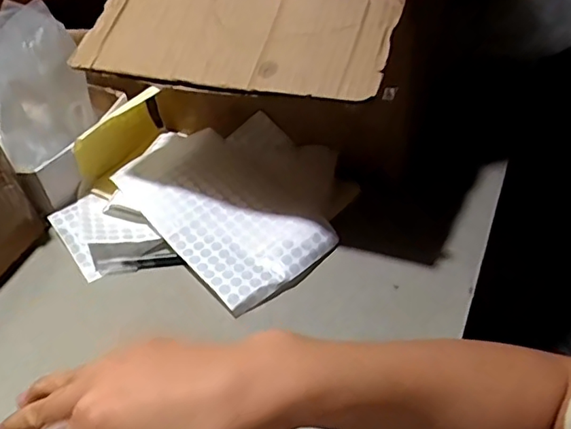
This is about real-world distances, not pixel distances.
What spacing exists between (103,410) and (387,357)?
159 millimetres

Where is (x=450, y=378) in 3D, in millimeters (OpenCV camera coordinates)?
(96, 96, 315)

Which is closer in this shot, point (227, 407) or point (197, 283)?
point (227, 407)

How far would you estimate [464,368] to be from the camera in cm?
33.1

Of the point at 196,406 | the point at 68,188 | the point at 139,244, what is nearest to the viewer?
the point at 196,406

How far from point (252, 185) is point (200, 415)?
0.304 metres

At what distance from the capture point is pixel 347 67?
0.416 metres

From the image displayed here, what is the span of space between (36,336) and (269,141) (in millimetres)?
294

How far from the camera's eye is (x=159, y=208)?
1.729 ft

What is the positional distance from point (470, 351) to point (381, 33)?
0.240m

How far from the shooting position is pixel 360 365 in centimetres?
30.4

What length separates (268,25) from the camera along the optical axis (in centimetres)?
45.2

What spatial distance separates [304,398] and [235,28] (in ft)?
1.055

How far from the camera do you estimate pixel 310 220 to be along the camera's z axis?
0.505 m

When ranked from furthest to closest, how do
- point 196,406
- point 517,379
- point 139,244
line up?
point 139,244 > point 517,379 > point 196,406

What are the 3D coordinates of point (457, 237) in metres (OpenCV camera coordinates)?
(0.155, 0.021, 0.487)

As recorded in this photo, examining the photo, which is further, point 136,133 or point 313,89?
point 136,133

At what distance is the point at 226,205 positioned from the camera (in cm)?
52.8

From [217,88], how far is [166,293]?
0.608 ft

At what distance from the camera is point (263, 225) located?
0.505 meters

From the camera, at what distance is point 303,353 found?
0.296 metres

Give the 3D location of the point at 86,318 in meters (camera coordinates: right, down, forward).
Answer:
(-0.174, 0.091, 0.474)

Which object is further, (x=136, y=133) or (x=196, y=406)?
(x=136, y=133)
